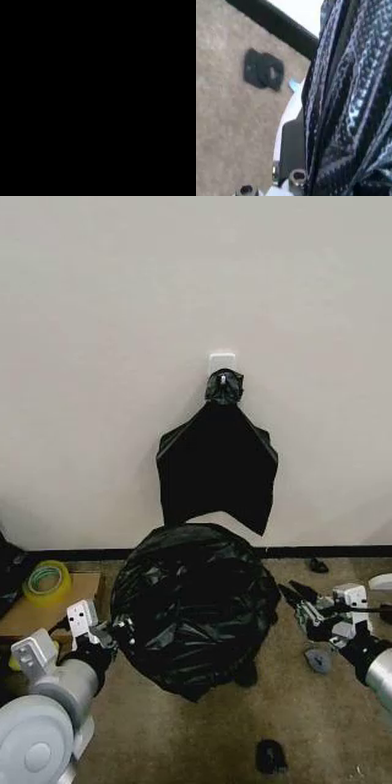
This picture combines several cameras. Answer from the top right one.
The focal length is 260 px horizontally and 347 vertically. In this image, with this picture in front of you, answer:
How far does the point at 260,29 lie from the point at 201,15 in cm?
12.0

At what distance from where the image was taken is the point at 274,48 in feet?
1.83

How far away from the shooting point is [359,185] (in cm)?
7.7

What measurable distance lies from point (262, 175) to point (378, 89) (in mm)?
405

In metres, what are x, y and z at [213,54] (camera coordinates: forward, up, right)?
(0.475, 0.058, -0.146)

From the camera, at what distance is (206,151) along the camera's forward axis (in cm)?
41.7

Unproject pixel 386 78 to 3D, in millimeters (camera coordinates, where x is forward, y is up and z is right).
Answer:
(76, 4, 27)

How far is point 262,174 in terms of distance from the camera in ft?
1.50

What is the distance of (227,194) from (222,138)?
0.07 metres

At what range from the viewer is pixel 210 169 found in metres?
0.41

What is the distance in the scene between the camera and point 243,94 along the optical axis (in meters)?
0.49

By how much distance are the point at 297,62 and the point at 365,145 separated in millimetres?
513

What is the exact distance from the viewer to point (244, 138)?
460 mm

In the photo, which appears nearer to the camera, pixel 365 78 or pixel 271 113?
pixel 365 78

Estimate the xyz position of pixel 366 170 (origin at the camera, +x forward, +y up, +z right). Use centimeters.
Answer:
(7.5, -1.6, 2.1)

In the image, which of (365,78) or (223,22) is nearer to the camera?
(365,78)

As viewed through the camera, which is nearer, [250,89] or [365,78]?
[365,78]

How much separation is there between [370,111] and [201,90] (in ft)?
1.34

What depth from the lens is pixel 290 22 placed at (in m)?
0.54

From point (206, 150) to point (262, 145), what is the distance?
0.10 meters

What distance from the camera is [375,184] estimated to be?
2.97 inches
